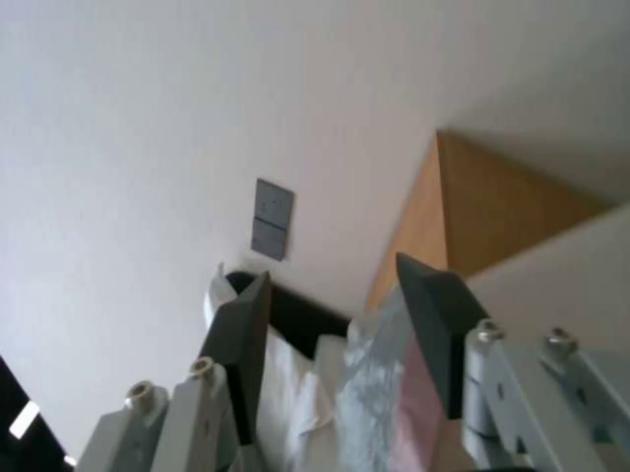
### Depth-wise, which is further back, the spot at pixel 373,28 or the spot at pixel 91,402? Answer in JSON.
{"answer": "spot at pixel 91,402"}

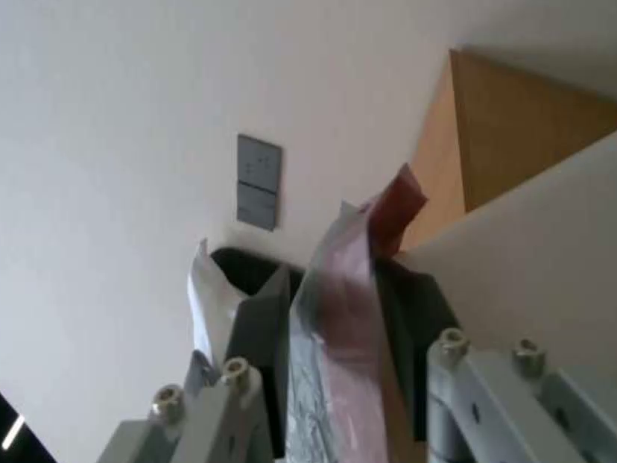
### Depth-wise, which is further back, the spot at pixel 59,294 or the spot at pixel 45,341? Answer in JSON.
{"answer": "spot at pixel 45,341"}

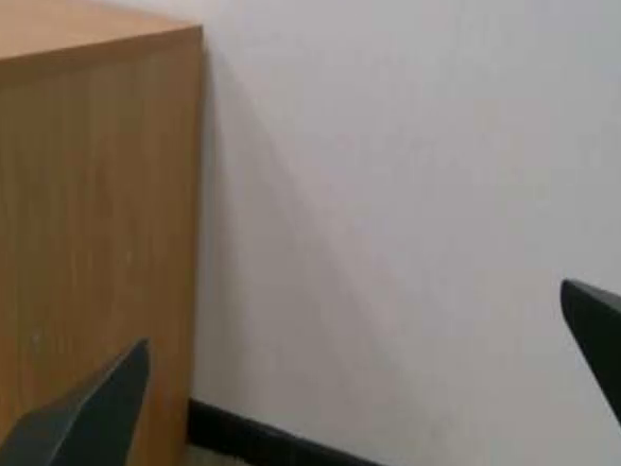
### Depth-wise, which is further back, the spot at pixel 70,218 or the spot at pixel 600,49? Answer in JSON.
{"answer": "spot at pixel 600,49"}

